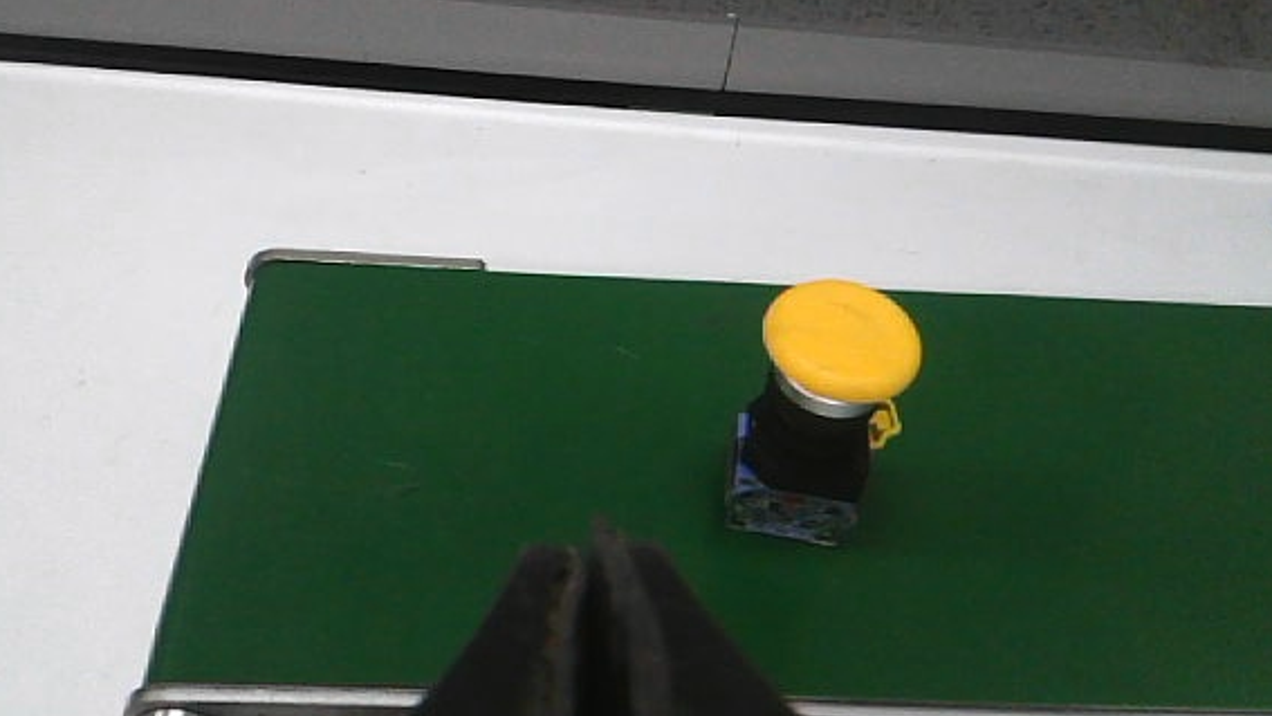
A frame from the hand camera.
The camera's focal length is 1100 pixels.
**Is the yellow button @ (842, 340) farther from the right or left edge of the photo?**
left

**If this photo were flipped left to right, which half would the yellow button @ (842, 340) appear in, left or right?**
left

